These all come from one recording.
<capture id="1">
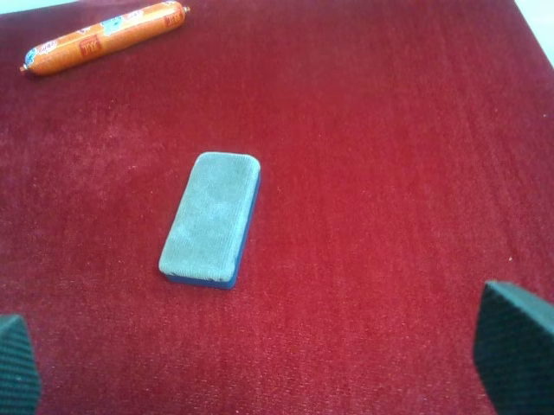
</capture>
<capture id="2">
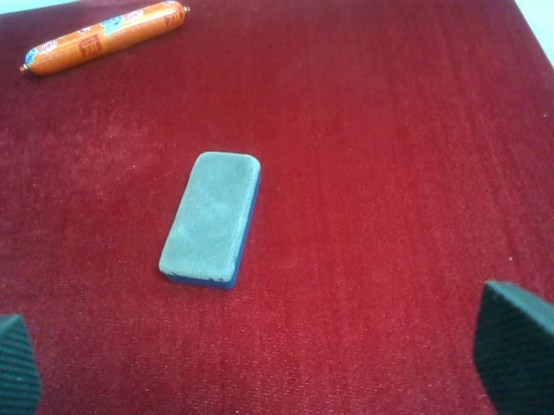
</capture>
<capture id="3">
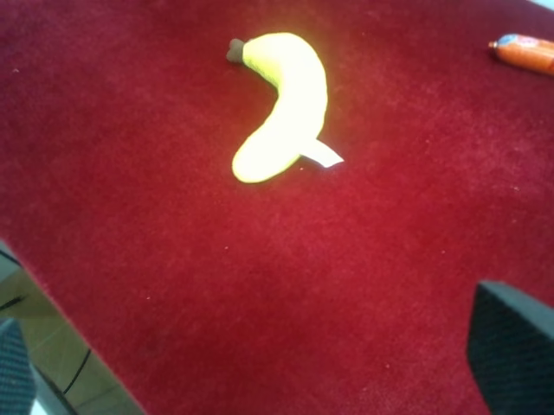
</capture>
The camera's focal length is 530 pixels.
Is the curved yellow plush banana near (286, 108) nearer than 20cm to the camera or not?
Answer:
no
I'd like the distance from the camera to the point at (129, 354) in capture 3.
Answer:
37.4cm
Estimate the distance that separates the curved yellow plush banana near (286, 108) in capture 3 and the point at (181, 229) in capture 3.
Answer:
13.9cm
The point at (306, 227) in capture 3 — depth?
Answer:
43.2cm
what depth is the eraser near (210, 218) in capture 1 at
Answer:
40.0cm
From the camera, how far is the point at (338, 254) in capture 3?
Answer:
41.6cm
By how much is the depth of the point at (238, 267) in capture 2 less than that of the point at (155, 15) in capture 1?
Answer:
14.6cm
